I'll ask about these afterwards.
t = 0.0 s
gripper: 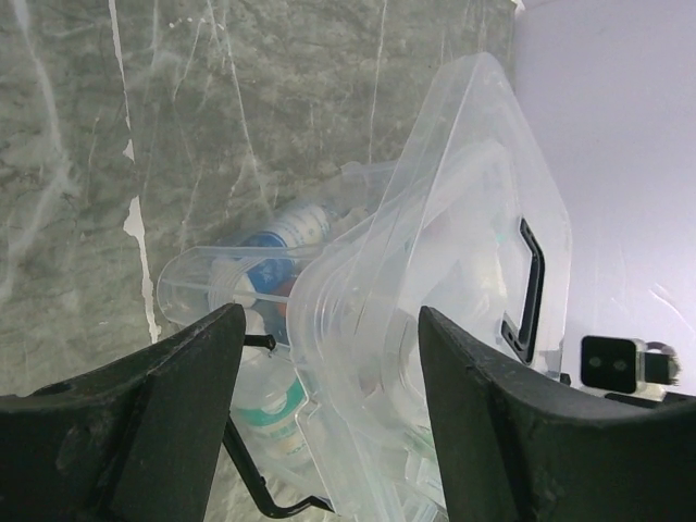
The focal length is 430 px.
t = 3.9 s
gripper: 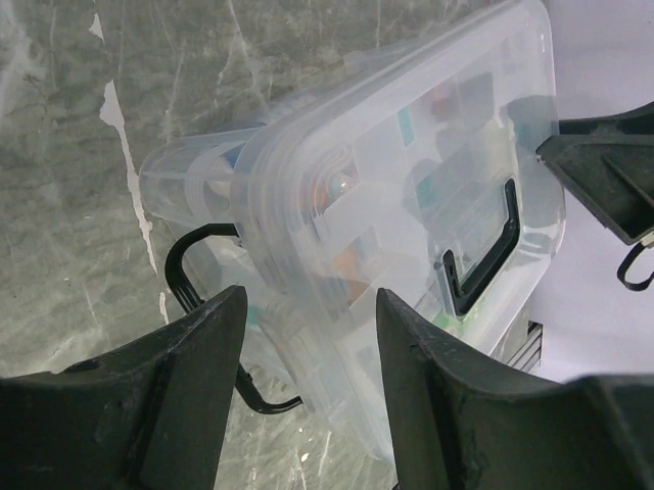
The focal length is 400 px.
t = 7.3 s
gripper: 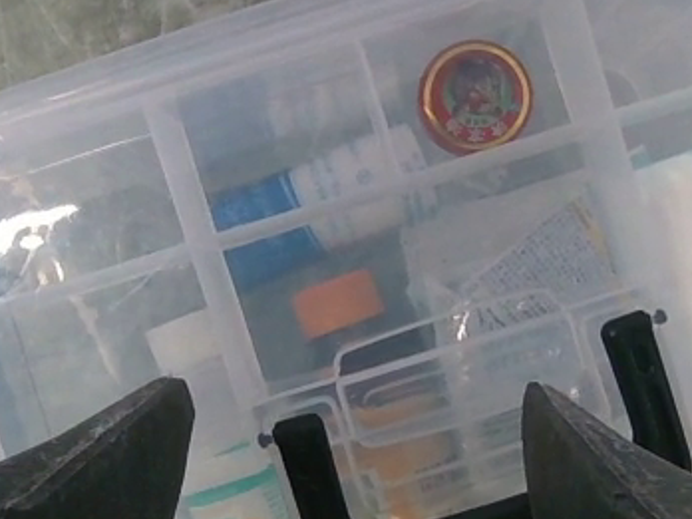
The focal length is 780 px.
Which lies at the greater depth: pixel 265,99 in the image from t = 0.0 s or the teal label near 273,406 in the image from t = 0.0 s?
pixel 265,99 in the image from t = 0.0 s

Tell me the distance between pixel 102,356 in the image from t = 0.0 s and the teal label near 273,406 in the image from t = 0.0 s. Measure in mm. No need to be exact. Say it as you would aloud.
ninety-four millimetres

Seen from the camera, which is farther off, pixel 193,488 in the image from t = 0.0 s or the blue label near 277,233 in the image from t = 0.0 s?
the blue label near 277,233 in the image from t = 0.0 s

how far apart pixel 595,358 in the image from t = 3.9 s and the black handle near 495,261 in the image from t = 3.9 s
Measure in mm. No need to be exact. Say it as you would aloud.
six hundred forty-five millimetres

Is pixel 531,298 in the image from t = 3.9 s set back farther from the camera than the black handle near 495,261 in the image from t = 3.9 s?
yes

